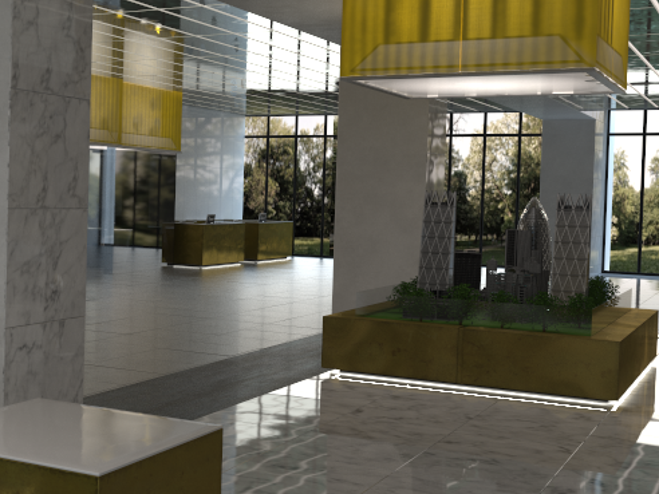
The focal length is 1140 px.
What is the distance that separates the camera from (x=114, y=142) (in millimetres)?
33784

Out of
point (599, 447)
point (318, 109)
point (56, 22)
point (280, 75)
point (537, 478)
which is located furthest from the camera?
point (318, 109)

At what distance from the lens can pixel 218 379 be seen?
16.0 meters

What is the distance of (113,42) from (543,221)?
10.3 meters

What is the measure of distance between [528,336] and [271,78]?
19.3 metres

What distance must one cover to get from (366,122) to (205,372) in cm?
768

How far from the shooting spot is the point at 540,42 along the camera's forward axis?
51.8 feet

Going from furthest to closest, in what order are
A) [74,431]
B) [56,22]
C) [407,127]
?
[407,127]
[56,22]
[74,431]

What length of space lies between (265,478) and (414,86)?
337 inches

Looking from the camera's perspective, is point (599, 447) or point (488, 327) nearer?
point (599, 447)

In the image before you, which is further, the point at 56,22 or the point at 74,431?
the point at 56,22

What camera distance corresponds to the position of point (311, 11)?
60.2ft

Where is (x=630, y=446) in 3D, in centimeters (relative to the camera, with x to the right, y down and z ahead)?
(293, 207, 1361)

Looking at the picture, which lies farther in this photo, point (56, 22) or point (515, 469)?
point (515, 469)

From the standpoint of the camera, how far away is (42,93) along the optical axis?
963cm

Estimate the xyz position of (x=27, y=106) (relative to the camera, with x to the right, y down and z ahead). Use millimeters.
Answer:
(-2439, -1187, 9397)

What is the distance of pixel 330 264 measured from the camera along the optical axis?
45.0m

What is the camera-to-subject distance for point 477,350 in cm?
1647

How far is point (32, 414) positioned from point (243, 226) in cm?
3603

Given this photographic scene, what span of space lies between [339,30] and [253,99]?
21.6 m

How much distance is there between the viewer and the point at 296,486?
34.2ft

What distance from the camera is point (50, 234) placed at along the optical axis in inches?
388

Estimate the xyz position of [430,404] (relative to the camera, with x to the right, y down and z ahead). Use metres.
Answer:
(1.14, 1.94, 15.24)
